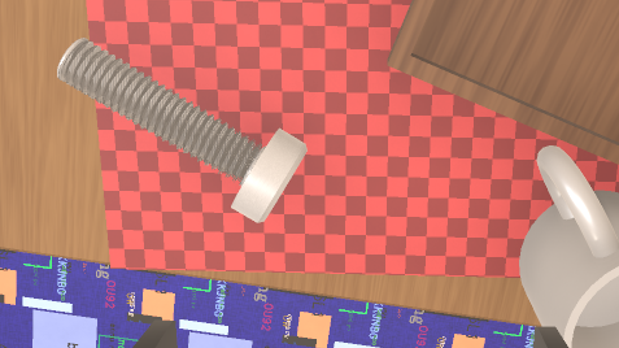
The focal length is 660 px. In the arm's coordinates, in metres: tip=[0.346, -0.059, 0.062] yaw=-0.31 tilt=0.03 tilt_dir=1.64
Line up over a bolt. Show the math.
Bolt: pixel (186, 126)
Going straight down, the gripper lands at: (372, 168)
Gap right in the picture ≈ -0.073 m
Gap up in the picture ≈ 0.022 m
Picture right, in the arm's axes = (cos(yaw), sin(yaw)) = (cos(-0.31), sin(-0.31)) = (0.952, -0.305)
Picture up, in the arm's axes = (-sin(yaw), cos(yaw)) = (0.305, 0.952)
Move = gap right × picture right + gap up × picture up = -0.073 × (0.952, -0.305) + 0.022 × (0.305, 0.952) = (-0.063, 0.043) m
New position = tip + move = (0.346, -0.059) + (-0.063, 0.043) = (0.283, -0.016) m
Length of the move = √((-0.063)² + 0.043²) = 0.076 m
Lined up to begin with (within 0.02 m)? 0.076 ≥ 0.02, so no
